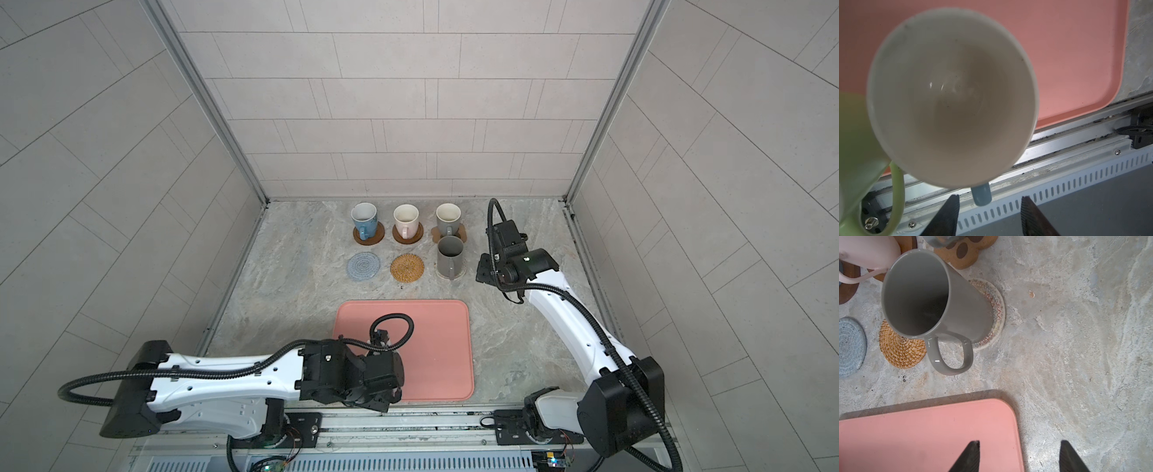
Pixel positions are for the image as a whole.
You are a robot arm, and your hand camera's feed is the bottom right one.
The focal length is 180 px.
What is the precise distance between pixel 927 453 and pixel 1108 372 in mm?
312

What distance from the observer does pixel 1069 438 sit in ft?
0.781

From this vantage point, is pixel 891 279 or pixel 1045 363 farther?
pixel 1045 363

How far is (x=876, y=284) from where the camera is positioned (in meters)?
0.363

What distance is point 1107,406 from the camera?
0.729ft

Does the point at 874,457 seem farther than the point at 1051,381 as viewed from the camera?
Yes

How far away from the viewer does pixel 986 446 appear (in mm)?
278

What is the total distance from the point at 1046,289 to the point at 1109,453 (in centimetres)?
22.7

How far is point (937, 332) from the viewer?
17.8 centimetres

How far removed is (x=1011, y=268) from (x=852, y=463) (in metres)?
0.450

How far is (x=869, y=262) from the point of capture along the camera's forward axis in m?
0.297

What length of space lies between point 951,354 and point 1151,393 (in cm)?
29.3

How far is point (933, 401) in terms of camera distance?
31.6 centimetres

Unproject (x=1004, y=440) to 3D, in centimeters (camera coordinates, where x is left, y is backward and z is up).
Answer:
(-1.5, -26.8, -12.2)

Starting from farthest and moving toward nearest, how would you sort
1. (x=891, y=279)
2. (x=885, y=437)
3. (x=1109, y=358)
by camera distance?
(x=885, y=437) → (x=1109, y=358) → (x=891, y=279)

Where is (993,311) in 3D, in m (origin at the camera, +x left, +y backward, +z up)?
(0.003, -0.270, 0.060)

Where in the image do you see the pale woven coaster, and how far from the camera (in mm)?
(996, 304), 270 mm

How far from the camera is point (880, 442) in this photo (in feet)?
1.152
